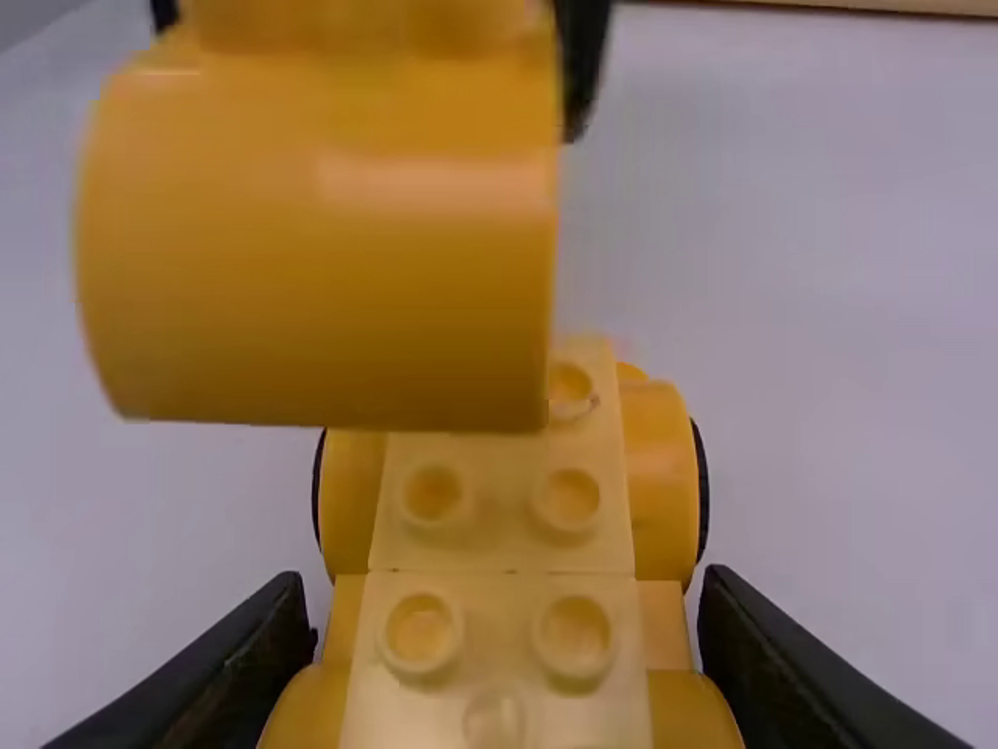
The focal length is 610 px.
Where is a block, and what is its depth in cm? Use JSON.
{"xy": [479, 503], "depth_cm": 6.8}
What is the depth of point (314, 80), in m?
0.043
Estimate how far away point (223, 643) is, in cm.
6.7
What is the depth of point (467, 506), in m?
0.067
